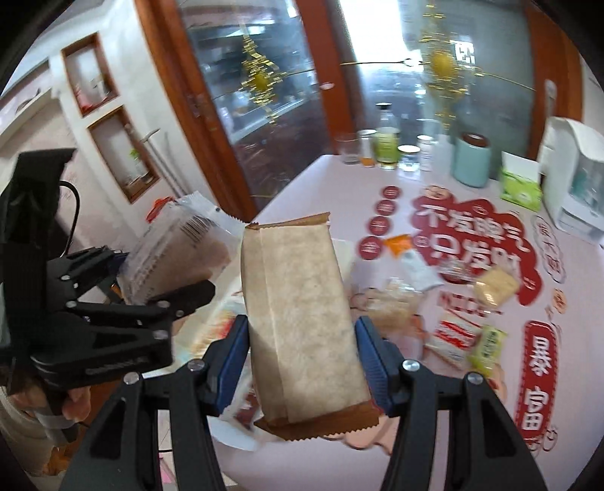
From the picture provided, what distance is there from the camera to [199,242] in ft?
0.47

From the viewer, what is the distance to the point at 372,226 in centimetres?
47.0

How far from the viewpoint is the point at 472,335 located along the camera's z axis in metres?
0.26

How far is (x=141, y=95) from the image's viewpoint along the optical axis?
845 mm

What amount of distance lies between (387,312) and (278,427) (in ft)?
0.83

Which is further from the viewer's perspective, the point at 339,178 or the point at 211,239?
the point at 339,178

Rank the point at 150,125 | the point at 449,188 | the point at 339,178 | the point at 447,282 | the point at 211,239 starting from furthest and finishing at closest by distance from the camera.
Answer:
the point at 150,125 → the point at 339,178 → the point at 449,188 → the point at 447,282 → the point at 211,239

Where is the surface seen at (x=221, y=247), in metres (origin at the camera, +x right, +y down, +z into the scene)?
(-0.055, -0.009, 0.149)

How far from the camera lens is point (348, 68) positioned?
507 mm

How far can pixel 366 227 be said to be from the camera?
0.47 m

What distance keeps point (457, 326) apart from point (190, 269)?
0.35 meters

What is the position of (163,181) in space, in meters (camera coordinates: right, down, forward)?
(-0.937, -0.528, 1.285)

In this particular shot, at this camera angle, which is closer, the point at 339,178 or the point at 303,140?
the point at 339,178

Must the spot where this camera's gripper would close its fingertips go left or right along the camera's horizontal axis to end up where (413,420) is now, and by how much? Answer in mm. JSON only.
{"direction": "right", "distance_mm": 29}

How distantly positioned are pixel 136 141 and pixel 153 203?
1.500 feet

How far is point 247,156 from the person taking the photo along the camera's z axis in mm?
1024

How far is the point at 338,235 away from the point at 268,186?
77.0 cm

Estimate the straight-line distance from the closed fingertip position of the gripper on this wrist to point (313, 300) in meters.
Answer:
0.02

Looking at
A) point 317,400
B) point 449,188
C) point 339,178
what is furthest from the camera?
point 339,178

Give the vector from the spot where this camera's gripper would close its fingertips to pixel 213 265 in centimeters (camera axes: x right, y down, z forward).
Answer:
(-6.4, -3.3, 2.3)

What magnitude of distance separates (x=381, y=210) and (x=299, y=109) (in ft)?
1.71

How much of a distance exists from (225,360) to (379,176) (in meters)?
0.64

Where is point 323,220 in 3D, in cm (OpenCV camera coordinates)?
(1.3, -2.4, 14.2)

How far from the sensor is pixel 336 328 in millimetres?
108

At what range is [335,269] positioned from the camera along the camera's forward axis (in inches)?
4.89

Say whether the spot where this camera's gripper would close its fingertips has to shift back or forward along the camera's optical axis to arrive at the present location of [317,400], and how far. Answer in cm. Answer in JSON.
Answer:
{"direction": "back", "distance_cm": 3.8}

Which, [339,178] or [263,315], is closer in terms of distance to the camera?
[263,315]
